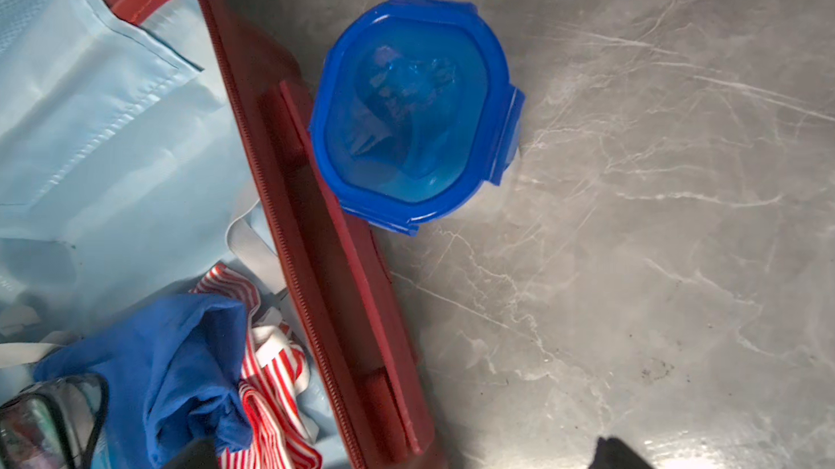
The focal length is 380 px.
<question>Would tapping the red-and-white striped cloth near (281, 460) from the right move it closer to the middle of the image? Return JSON.</question>
<answer>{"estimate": "no"}</answer>
<question>Measuring sideways from the red-and-white striped cloth near (281, 460), which edge of the frame, right or left, could a ruler reach in the shortest distance? Return JSON.</question>
<answer>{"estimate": "left"}</answer>
